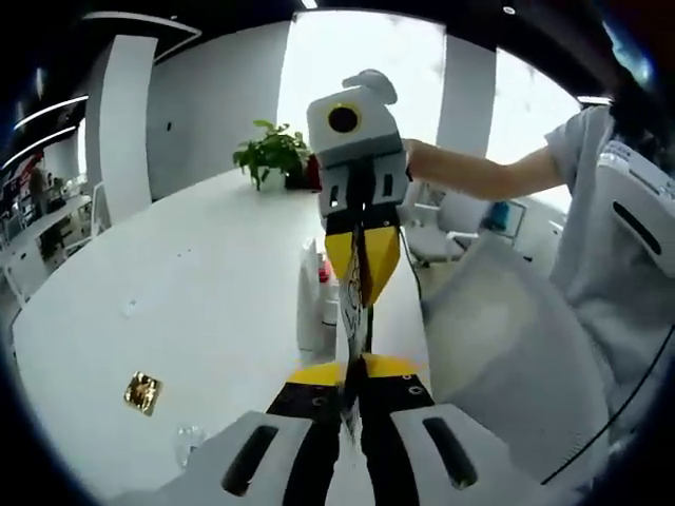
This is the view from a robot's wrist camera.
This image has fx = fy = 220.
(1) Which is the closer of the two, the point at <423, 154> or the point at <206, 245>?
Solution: the point at <423, 154>
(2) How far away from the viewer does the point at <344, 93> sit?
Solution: 142 mm
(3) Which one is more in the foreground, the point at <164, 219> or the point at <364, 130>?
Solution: the point at <364, 130>
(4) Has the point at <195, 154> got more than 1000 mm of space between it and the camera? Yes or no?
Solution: yes
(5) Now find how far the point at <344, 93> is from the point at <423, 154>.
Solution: 159 mm
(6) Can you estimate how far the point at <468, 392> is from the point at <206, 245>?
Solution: 680 mm
